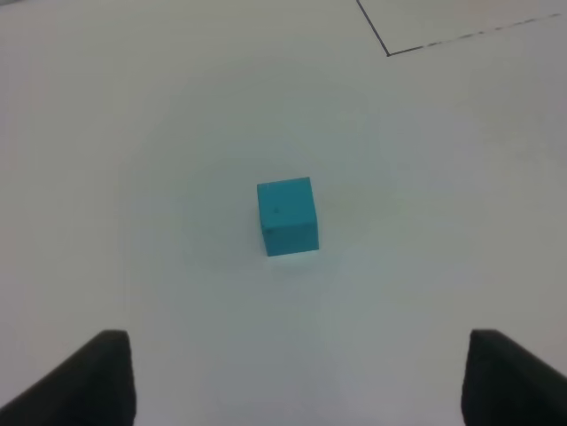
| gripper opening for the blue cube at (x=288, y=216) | 1.5 in |
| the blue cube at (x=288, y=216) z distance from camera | 14.5 in |
